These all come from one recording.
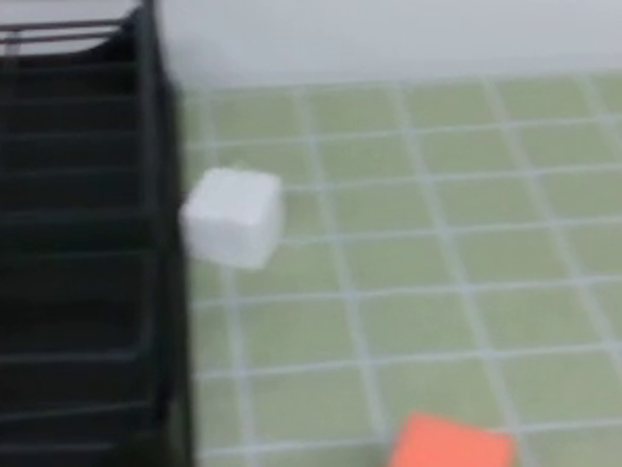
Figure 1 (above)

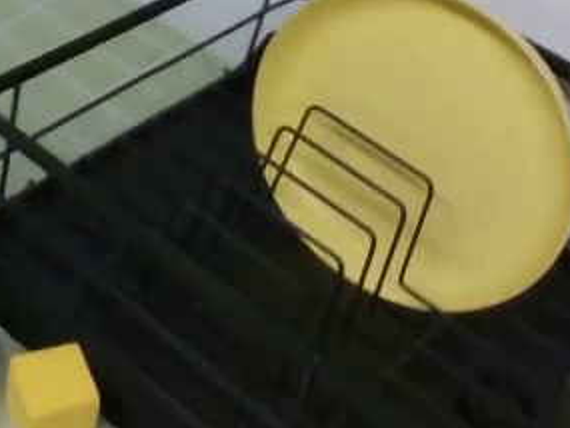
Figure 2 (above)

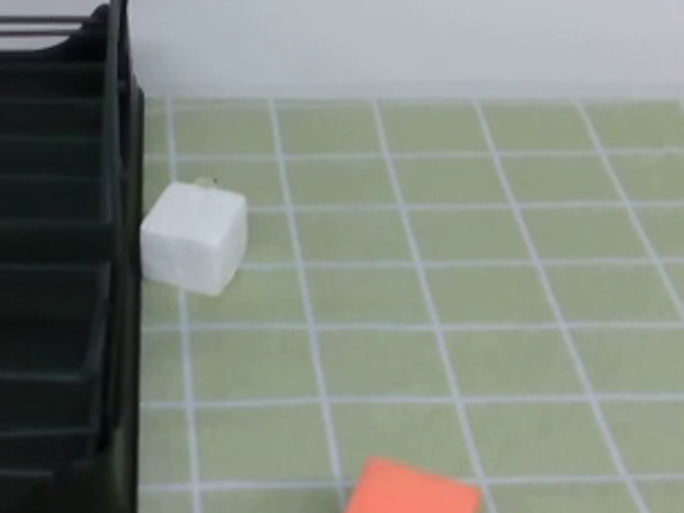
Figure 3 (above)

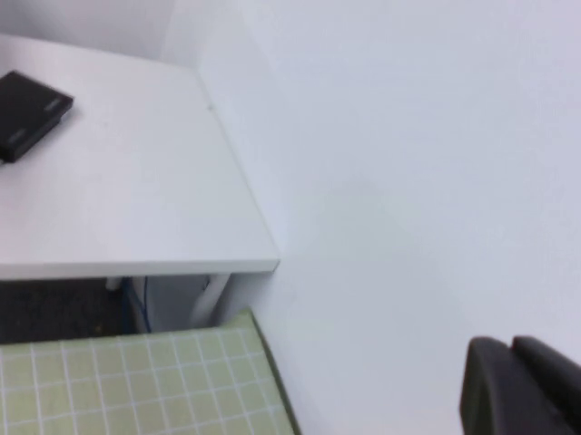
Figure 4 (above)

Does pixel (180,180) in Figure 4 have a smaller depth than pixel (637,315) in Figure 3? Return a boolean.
false
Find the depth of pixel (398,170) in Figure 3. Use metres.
0.616
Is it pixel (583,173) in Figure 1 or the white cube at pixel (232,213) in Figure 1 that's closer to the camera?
white cube at pixel (232,213) in Figure 1
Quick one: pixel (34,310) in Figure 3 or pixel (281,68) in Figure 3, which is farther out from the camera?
pixel (281,68) in Figure 3
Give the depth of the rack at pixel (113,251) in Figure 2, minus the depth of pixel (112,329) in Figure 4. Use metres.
-1.109
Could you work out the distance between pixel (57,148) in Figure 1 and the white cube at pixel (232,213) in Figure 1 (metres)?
0.094
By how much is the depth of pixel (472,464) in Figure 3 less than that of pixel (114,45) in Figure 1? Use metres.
0.157
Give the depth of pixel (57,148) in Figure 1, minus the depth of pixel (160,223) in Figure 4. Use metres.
-0.369
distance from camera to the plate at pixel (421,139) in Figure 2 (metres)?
0.647
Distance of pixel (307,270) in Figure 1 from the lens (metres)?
0.534
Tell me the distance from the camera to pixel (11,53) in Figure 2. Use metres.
0.771
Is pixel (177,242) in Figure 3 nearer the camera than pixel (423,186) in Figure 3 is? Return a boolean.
true
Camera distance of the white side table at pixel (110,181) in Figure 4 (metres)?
0.945
